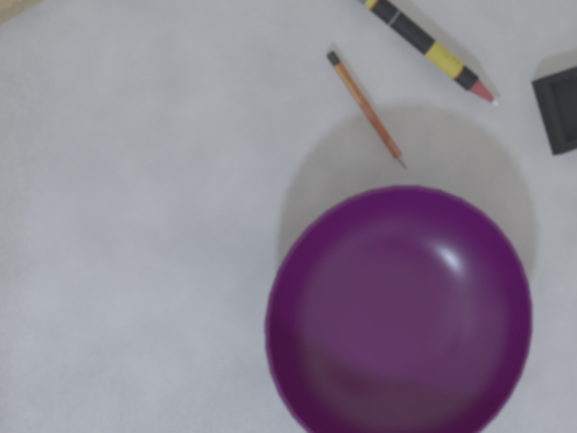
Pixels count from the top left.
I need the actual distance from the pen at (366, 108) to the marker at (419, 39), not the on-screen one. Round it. 7 cm.
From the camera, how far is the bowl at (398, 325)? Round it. 45 cm.
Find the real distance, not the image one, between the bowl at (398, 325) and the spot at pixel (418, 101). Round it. 18 cm.
